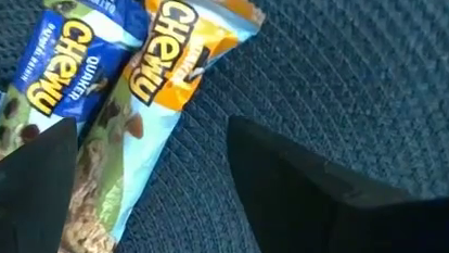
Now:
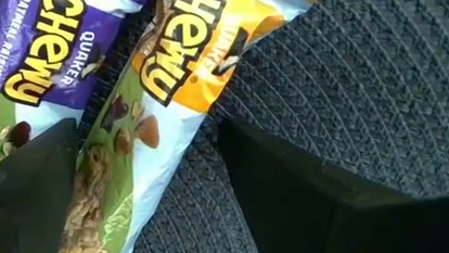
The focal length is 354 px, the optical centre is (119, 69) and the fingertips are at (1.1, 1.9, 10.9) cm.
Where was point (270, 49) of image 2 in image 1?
[241, 63]
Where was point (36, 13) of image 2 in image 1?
[56, 38]
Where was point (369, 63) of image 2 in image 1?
[318, 74]
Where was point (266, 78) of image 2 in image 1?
[238, 87]
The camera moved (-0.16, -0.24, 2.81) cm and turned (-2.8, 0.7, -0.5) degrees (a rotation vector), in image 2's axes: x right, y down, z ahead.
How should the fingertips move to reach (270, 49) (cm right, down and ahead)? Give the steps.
In image 1: (241, 63)
Lens distortion: small
With the camera's turn undone = (241, 63) rotated by (2.8, -0.7, 0.5) degrees = (237, 47)
Disparity in x = 237 - 270 = -33 px
Pixels from centre = 237 - 119 = 118 px
Depth = (focal length · move right - pixels from centre · move ahead) / disparity = (354 · (-0.16) - 118 · 2.81) / (-33) = (-56.64 - 331.58) / (-33) = -388.22 / (-33) = 11.8 cm
Right of the camera = (x - centre x) · depth / focal length = (270 - 119) · 11.8 / 354 = 5.0 cm
Down from the camera = (y - centre y) · depth / focal length = (49 - 69) · 11.8 / 354 = -0.7 cm
From the fingertips = (right, down, depth) - fingertips = (5.0, -0.7, 11.8) - (1.1, 1.9, 10.9) = (3.9, -2.6, 0.9) cm
Between the fingers? no
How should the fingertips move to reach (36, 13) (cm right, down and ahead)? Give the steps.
In image 1: (56, 38)
Lens distortion: small, but the point shifts too little to triangulate reliably
Depth by eye ≈ 9.7 cm
Right of the camera = (x - centre x) · depth / focal length = (36 - 119) · 9.7 / 354 = -2.3 cm
Down from the camera = (y - centre y) · depth / focal length = (13 - 69) · 9.7 / 354 = -1.5 cm
From the fingertips = (right, down, depth) - fingertips = (-2.3, -1.5, 9.7) - (1.1, 1.9, 10.9) = (-3.4, -3.4, -1.2) cm
Between the fingers? no
